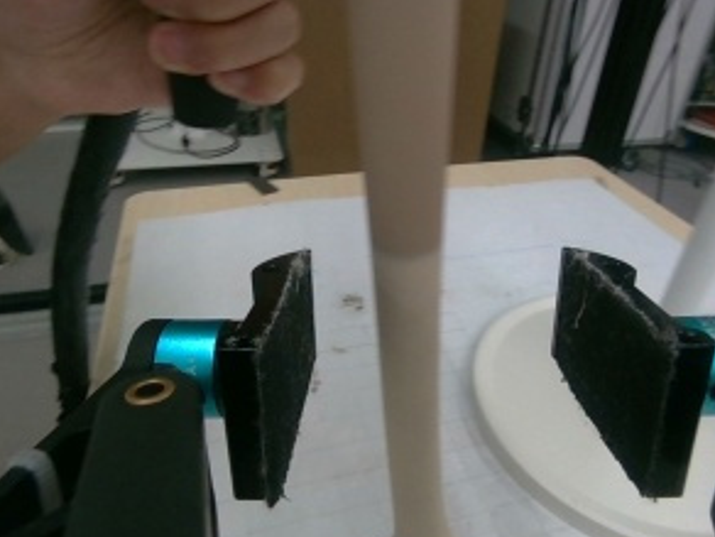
**Question:** How far off is the spot at (206, 300) from whoever took this picture (cm)?
**Answer:** Approximately 41.6 cm.

**Question:** How far off is the spot at (1, 18) from whoever took this picture (cm)?
**Answer:** Approximately 18.0 cm.

**Question:** How far off is the spot at (33, 55) from whoever took this picture (cm)?
**Answer:** Approximately 19.3 cm.

